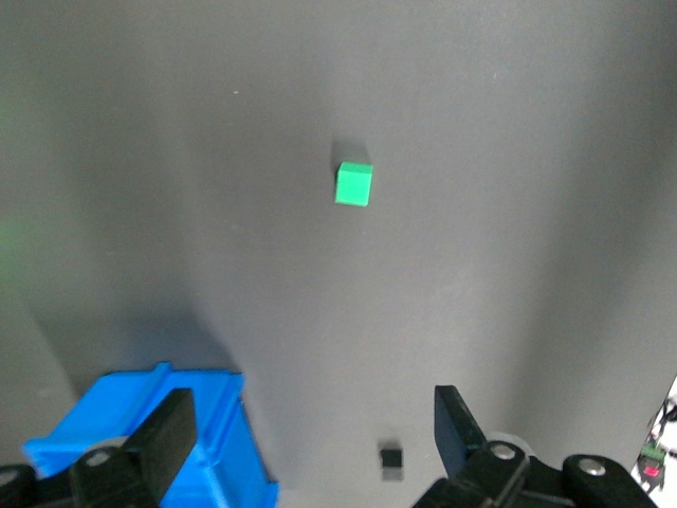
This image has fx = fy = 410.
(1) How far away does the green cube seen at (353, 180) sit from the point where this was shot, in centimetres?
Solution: 43.6 cm
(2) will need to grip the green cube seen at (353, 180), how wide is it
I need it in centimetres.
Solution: 3.6 cm
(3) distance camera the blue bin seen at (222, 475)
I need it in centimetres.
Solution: 56.9 cm
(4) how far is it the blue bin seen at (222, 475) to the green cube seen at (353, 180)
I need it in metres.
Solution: 0.446 m
